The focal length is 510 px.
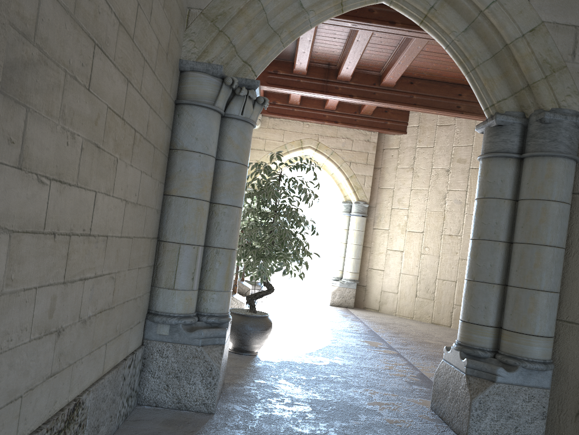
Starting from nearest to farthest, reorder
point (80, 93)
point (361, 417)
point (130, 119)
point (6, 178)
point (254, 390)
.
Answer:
1. point (6, 178)
2. point (80, 93)
3. point (130, 119)
4. point (361, 417)
5. point (254, 390)

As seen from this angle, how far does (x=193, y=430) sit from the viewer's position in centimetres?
227

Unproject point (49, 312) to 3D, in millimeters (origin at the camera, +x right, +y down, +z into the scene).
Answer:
(-645, 256, 1366)

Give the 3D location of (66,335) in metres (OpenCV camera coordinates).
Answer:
(-0.66, 0.35, 1.51)

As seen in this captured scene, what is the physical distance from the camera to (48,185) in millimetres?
1274

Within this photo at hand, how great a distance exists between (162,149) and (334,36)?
4094mm

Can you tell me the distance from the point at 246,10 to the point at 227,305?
1536mm

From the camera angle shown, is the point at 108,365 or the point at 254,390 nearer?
the point at 108,365

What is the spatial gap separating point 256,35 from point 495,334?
2.07 metres

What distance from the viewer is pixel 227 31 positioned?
2.64m

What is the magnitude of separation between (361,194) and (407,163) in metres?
0.88

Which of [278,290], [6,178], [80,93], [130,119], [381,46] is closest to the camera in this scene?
[6,178]

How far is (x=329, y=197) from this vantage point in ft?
34.0

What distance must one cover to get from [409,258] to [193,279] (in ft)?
19.7

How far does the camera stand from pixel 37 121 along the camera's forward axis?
3.87ft

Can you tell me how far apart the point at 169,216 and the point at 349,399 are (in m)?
1.57

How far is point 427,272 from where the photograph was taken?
7.86 m

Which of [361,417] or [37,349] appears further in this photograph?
[361,417]

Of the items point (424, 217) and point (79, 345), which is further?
point (424, 217)

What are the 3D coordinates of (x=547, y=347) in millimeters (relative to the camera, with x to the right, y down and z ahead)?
(1326, 665, 2612)

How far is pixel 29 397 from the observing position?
4.26ft

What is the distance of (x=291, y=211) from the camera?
3.88m

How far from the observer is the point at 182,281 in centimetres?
256
